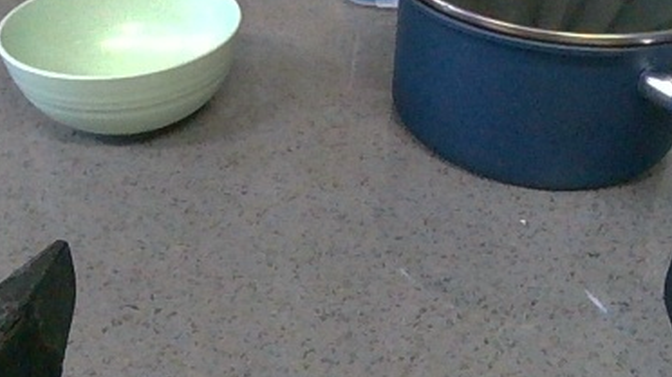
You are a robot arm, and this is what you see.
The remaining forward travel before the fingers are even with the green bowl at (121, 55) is 33.4 centimetres.
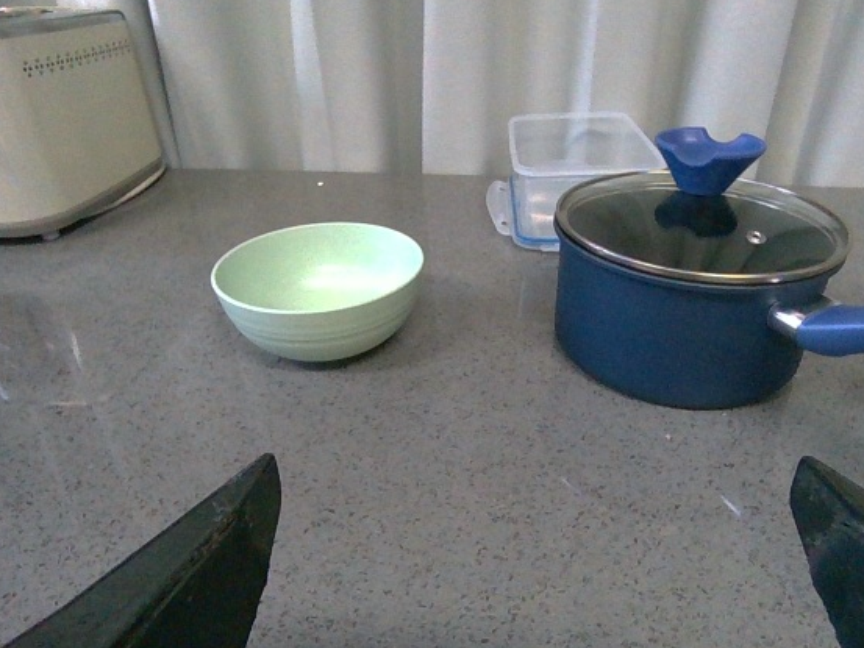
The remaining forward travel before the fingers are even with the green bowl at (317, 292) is 33.4 centimetres.
